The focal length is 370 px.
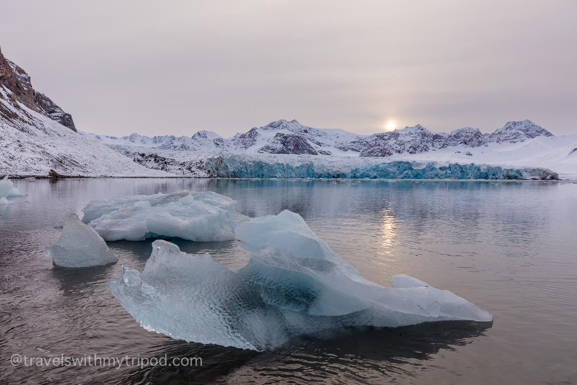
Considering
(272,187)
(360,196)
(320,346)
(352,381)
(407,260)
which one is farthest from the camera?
(272,187)

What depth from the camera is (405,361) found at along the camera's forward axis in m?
4.95

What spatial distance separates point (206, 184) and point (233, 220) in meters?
47.5

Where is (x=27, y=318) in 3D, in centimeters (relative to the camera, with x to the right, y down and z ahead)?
(-427, 206, 601)

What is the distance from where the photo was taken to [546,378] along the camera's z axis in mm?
4574

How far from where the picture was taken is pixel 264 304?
18.9 feet

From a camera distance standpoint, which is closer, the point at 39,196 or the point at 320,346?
the point at 320,346

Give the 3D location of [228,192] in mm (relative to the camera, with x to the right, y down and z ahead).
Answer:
(-6594, -26, 40531)

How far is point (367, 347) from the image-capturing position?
209 inches

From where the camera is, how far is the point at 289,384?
4.34 m

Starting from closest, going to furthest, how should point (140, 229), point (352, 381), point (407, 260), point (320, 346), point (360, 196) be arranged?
point (352, 381) → point (320, 346) → point (407, 260) → point (140, 229) → point (360, 196)

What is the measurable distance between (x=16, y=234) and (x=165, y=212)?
5790 millimetres

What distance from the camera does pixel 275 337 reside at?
17.8ft

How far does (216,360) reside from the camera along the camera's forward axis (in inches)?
193

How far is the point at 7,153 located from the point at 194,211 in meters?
82.8

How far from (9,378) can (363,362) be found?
4309 millimetres

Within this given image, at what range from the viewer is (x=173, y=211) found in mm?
13500

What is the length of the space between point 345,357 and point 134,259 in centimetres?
736

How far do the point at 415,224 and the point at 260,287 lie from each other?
1375 centimetres

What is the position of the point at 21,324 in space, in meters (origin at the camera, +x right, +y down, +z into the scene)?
(-4.19, 2.07, 5.77)

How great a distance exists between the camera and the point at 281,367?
472 cm

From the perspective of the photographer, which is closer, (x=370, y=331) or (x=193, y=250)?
(x=370, y=331)

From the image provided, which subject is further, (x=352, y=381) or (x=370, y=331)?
(x=370, y=331)
